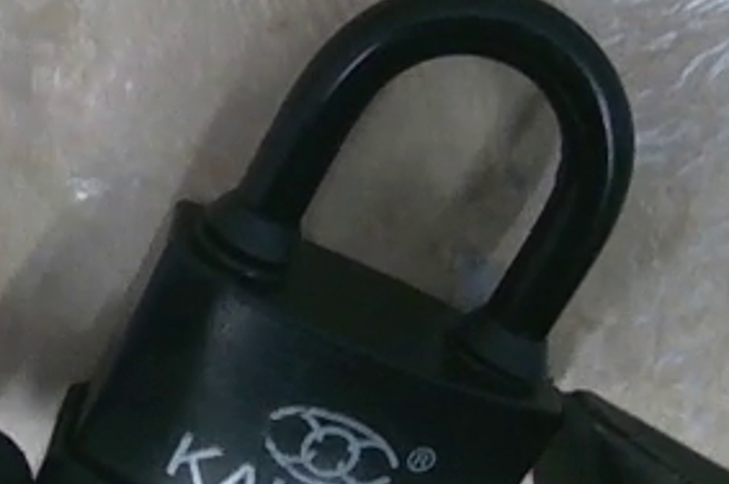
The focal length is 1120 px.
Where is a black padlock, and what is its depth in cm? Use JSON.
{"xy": [310, 423], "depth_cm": 12.7}
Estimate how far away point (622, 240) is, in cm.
14.9
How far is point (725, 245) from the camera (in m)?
0.15
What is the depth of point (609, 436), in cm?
12.2
